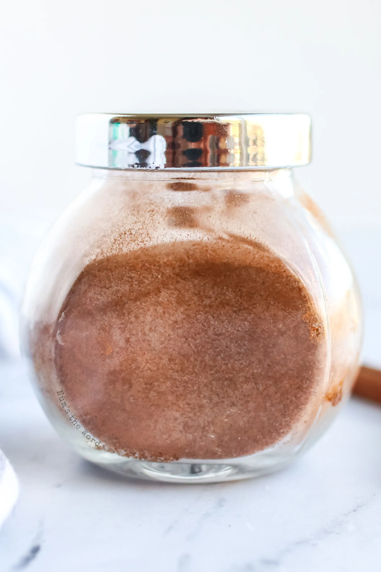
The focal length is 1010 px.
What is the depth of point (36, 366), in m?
0.222
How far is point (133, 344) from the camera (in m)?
0.207
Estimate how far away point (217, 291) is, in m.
0.205
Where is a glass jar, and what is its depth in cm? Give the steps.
Position in the image: (191, 299)
Opposite edges: (191, 480), (193, 116)
Span in the image = sqrt((193 - 191)**2 + (480 - 116)**2) = 364 px
Real span ~ 7.6 cm
Distance from the camera = focal length * real span / span in the image = 1010 * 7.6 / 364 = 21.1 cm
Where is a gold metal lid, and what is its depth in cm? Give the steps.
Position in the image: (192, 141)
Opposite edges: (78, 141), (309, 141)
Span in the image = 309 - 78 = 231 px
Real span ~ 4.8 cm
Distance from the camera = focal length * real span / span in the image = 1010 * 4.8 / 231 = 21.0 cm
